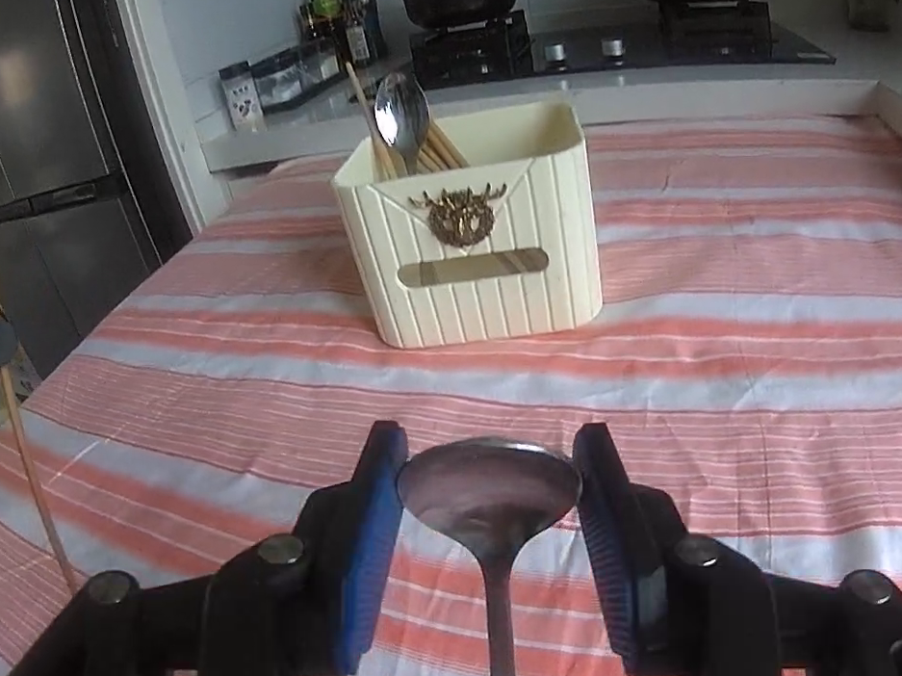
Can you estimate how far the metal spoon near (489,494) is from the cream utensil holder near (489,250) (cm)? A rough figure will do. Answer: Around 26 cm.
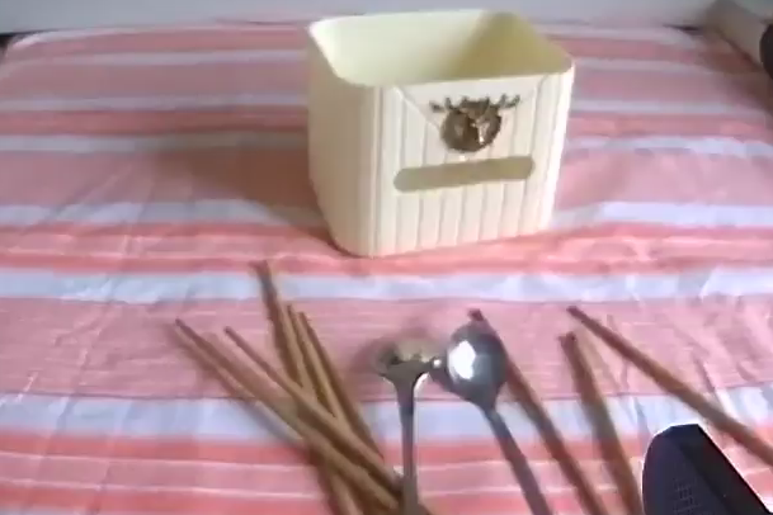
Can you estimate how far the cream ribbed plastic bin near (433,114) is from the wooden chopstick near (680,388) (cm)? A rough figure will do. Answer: Around 22 cm.
